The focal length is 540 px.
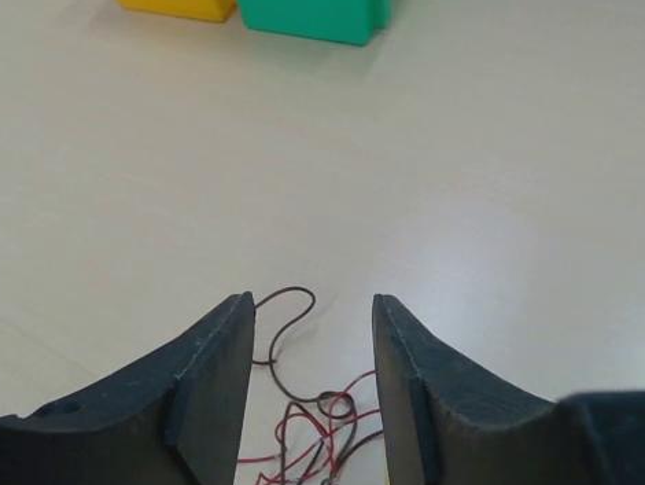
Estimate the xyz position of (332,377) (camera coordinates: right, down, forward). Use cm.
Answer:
(0.5, 6.9, 27.3)

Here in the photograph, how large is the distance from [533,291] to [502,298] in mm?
17

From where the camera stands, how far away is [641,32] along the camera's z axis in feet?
1.231

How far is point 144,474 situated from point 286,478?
0.204m

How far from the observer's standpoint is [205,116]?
38.0cm

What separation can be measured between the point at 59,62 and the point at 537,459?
48.0 cm

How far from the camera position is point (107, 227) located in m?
0.340

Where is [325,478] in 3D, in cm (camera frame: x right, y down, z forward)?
(0.2, 11.0, 24.9)

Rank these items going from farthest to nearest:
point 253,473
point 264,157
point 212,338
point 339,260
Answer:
1. point 264,157
2. point 339,260
3. point 253,473
4. point 212,338

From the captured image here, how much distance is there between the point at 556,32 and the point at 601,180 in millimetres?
135

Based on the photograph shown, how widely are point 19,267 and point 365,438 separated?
23.4 cm

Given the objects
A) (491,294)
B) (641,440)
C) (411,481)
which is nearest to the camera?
(641,440)

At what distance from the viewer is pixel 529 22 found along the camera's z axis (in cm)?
39.3

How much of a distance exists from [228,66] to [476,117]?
0.615 ft

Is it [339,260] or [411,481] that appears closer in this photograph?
[411,481]

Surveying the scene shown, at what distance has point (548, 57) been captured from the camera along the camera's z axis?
0.373m

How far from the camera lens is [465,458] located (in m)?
0.045

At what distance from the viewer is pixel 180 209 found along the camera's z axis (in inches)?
13.40

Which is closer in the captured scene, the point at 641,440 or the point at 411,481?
the point at 641,440

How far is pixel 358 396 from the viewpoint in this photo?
267 mm

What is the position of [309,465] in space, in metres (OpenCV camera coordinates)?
(-0.006, 0.105, 0.253)

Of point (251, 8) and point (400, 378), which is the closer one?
point (400, 378)

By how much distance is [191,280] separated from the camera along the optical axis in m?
0.312
